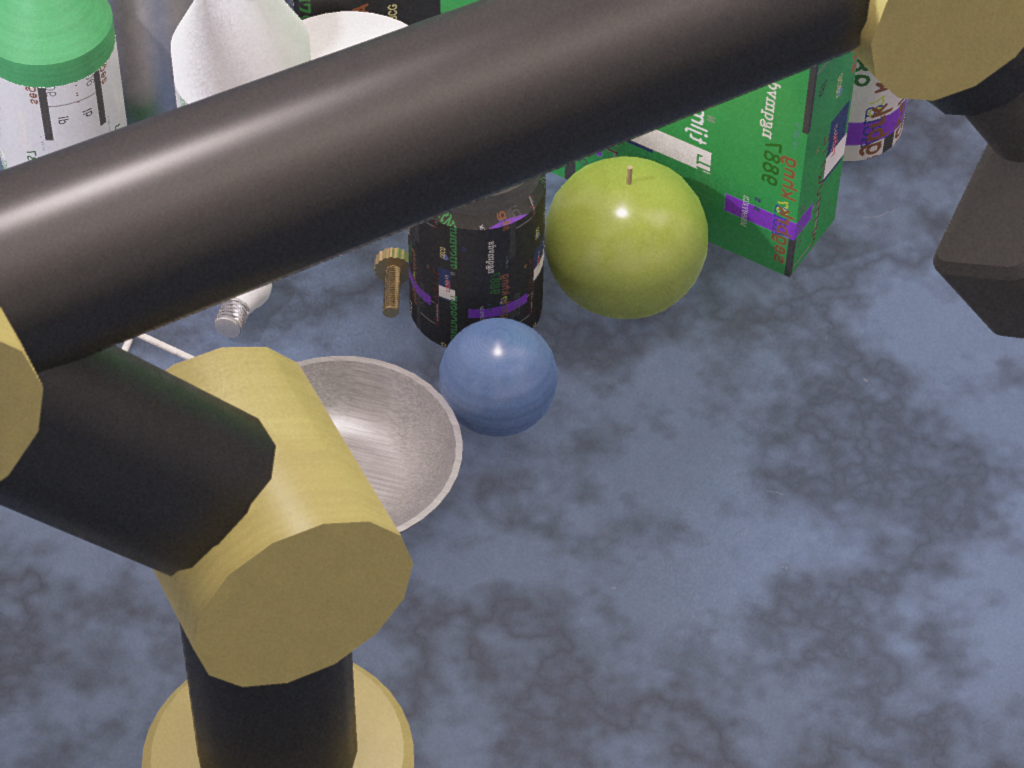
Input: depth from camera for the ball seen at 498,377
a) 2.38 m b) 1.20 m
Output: b
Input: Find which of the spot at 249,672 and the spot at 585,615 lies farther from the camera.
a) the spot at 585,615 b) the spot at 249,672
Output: a
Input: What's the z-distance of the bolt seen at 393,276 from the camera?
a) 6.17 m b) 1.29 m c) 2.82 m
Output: b
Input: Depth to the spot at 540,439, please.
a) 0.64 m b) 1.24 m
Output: b
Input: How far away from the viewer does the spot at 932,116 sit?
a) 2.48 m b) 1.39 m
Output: b
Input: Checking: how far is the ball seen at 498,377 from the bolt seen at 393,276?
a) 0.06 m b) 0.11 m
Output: b
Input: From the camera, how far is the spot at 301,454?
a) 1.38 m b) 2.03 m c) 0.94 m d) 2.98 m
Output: c
